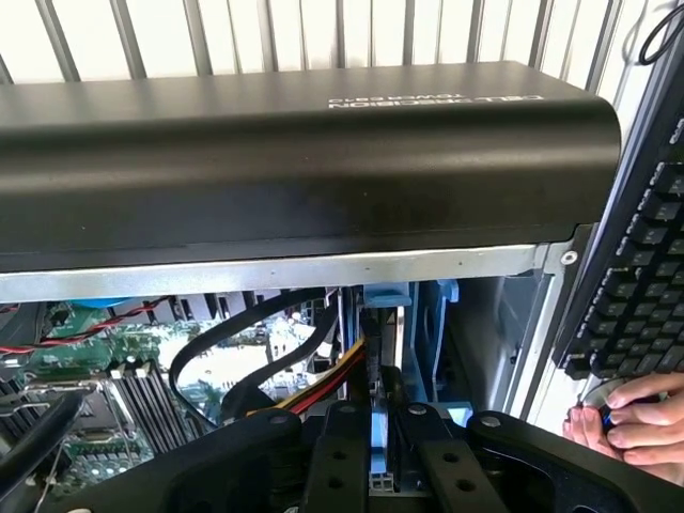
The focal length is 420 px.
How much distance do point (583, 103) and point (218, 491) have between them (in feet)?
0.435

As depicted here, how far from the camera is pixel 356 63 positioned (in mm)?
251

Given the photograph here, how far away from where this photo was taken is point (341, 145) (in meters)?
0.109

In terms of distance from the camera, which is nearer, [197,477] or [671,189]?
[197,477]

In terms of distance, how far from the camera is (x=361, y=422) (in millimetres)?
101

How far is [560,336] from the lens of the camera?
1.262ft

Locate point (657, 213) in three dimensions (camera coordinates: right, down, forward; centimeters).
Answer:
(21.2, -3.2, 27.9)

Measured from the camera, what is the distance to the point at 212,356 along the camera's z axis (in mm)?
355

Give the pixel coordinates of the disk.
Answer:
(379,457)

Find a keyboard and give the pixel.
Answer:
(642, 267)

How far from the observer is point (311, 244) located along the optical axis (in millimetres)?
122

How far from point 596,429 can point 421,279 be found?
42.4 centimetres

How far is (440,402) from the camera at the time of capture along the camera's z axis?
212mm

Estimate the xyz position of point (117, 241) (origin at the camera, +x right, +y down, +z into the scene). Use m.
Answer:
(-0.063, -0.006, 0.117)

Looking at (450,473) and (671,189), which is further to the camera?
(671,189)

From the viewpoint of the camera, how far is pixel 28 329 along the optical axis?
6.54 inches

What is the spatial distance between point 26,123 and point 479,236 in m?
0.132

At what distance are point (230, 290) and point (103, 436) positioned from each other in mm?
381

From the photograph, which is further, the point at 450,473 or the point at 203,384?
the point at 203,384
